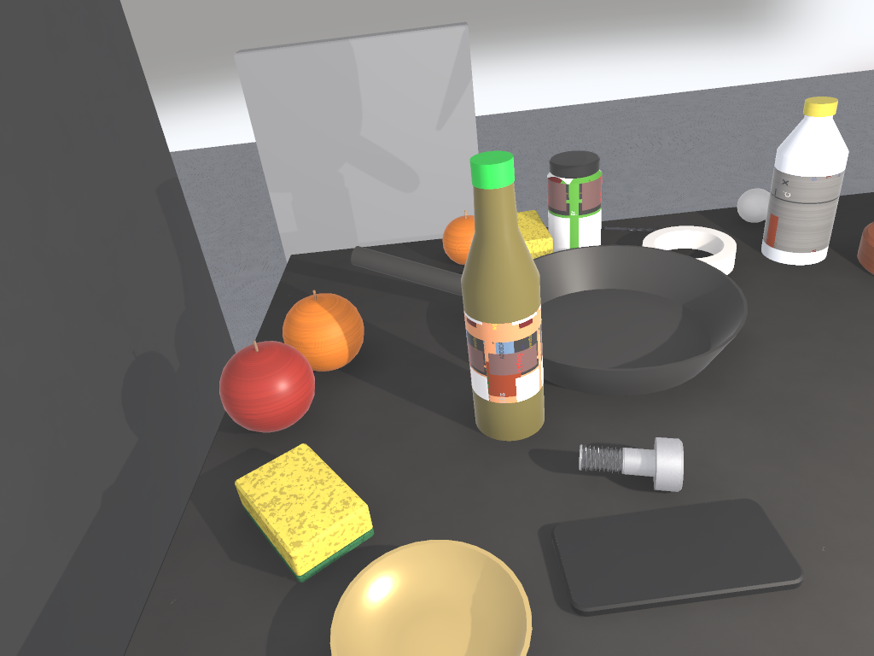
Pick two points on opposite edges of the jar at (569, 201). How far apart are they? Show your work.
Physical span ≈ 6.1 cm
Endpoints: (548, 201), (601, 201)
Apparent span = 601 - 548 = 53 px
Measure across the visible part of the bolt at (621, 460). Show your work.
Physical span ≈ 7.1 cm
Endpoints: (580, 458), (683, 465)
Apparent span = √((683 - 580)² + (465 - 458)²) = 103 px
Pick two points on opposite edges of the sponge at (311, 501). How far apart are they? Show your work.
Physical span ≈ 6.5 cm
Endpoints: (265, 536), (341, 480)
Apparent span = √((341 - 265)² + (536 - 480)²) = 94 px
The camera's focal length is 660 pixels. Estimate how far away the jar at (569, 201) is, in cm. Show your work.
Depth = focal length × physical span / apparent span = 660 × 6.1 / 53 = 76.0 cm
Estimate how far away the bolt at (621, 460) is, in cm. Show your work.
Depth = focal length × physical span / apparent span = 660 × 7.1 / 103 = 45.5 cm
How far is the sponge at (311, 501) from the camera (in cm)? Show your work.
Depth = focal length × physical span / apparent span = 660 × 6.5 / 94 = 45.6 cm
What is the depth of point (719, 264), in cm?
72.7
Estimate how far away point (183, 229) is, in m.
0.881
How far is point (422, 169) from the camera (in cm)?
204.6
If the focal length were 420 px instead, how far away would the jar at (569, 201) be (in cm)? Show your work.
Depth = focal length × physical span / apparent span = 420 × 6.1 / 53 = 48.3 cm
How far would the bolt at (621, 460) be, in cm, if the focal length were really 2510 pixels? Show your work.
Depth = focal length × physical span / apparent span = 2510 × 7.1 / 103 = 173.0 cm
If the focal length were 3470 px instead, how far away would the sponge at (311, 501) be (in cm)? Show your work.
Depth = focal length × physical span / apparent span = 3470 × 6.5 / 94 = 239.9 cm
